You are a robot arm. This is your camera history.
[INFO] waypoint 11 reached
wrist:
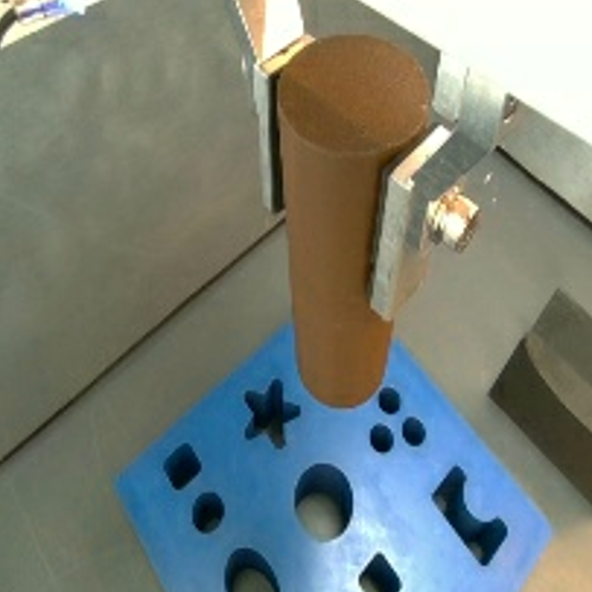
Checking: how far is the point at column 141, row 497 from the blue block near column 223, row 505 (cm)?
5.8
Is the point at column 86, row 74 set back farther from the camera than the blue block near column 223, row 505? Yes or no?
yes
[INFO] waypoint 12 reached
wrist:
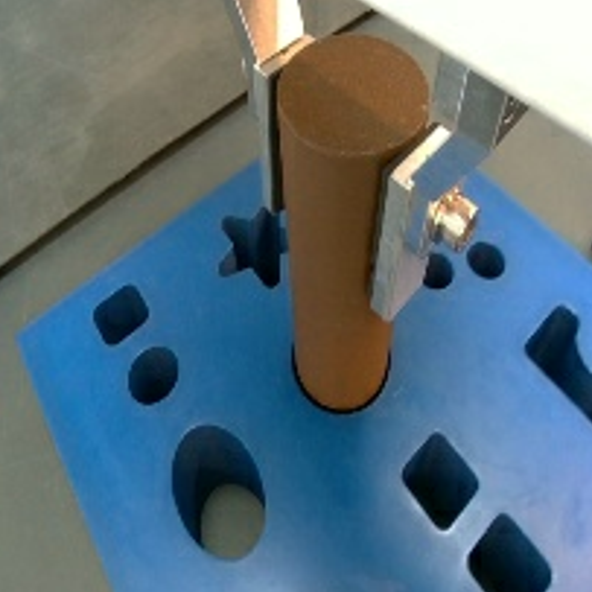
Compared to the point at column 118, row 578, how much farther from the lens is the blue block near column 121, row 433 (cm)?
2.8
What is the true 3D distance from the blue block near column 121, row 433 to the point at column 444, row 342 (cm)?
14.2
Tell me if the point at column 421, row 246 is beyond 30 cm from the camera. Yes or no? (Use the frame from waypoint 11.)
no
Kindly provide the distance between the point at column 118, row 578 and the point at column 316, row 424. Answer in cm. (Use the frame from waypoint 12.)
8.5
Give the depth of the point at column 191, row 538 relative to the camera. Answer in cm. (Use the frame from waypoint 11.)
31.2
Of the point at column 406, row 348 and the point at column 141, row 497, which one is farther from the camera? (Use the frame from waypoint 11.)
point at column 406, row 348
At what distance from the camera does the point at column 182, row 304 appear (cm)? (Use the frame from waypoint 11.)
46.3
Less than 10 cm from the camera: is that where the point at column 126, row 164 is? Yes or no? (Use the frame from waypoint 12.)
no
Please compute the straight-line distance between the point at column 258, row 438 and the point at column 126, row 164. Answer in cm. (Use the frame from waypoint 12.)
21.7
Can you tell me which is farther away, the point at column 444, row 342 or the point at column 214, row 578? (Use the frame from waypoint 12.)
point at column 444, row 342
